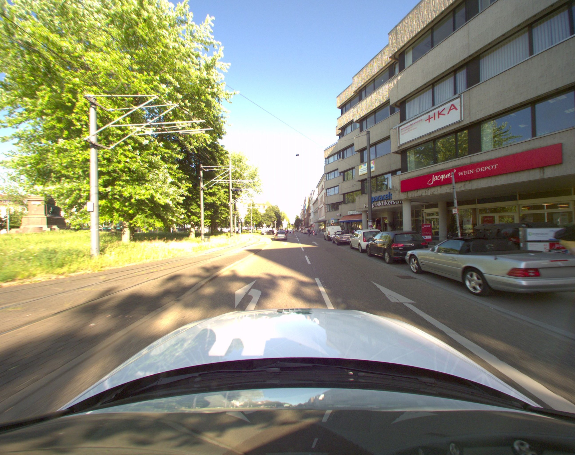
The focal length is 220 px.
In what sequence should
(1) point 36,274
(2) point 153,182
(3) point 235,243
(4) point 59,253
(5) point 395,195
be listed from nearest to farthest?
(1) point 36,274
(4) point 59,253
(2) point 153,182
(5) point 395,195
(3) point 235,243

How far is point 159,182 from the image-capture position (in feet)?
44.7

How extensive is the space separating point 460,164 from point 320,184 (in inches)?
2111

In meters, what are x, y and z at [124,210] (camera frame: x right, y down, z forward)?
(-9.95, -0.90, 12.82)

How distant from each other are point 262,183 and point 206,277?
4660 cm

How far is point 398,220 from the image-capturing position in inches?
1189

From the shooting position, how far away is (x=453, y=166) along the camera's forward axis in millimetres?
13559

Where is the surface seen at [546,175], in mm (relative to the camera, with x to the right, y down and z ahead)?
(11912, -2346, 10031)

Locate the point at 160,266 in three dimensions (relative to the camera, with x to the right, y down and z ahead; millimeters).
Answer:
(-5322, 1628, 8751)

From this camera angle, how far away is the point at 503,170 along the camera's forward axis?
11292 mm

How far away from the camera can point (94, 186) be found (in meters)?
11.4

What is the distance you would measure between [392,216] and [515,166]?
62.3 ft

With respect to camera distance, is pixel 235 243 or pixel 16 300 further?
pixel 235 243

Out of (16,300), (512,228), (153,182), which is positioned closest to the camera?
(16,300)

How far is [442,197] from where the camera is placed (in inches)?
645

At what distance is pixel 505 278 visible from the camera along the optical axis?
4.41 m

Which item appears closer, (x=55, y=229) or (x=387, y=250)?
(x=387, y=250)

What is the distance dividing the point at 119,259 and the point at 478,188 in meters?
19.5

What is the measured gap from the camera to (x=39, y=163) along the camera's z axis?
12.1 meters

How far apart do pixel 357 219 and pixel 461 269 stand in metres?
28.5

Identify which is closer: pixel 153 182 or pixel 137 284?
pixel 137 284

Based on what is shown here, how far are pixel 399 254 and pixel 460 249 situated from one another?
3.41 m

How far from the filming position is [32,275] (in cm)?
666
